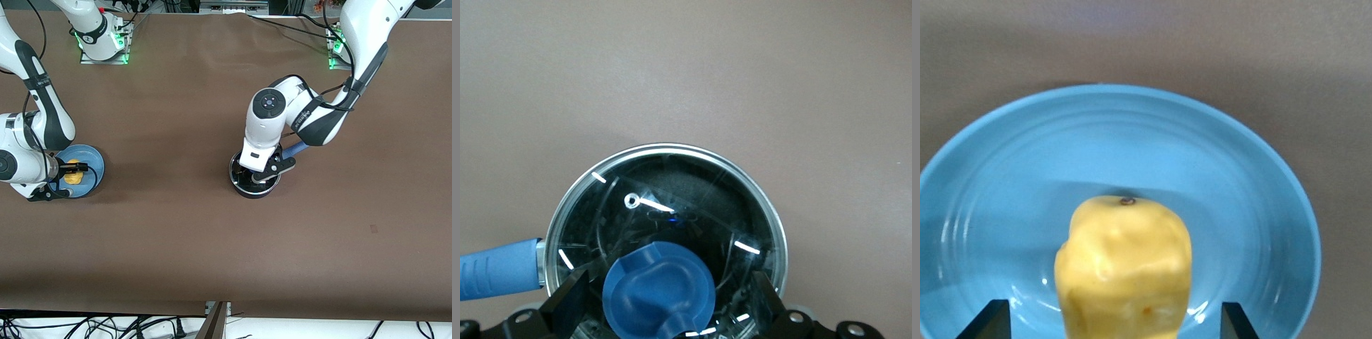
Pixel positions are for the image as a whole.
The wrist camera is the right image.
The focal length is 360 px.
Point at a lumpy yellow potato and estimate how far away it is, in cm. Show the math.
Position in the image: (1124, 292)
Edges: (1057, 293), (1189, 293)
Size in pixels = 1189 - 1057 = 132 px
Actual size ≈ 5.3 cm
Depth = focal length * actual size / size in pixels = 360 * 5.3 / 132 = 14.5 cm
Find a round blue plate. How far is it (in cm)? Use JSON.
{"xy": [965, 224], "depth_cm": 16.9}
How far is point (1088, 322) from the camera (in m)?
0.137
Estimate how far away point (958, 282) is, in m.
0.180
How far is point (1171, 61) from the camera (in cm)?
15.2
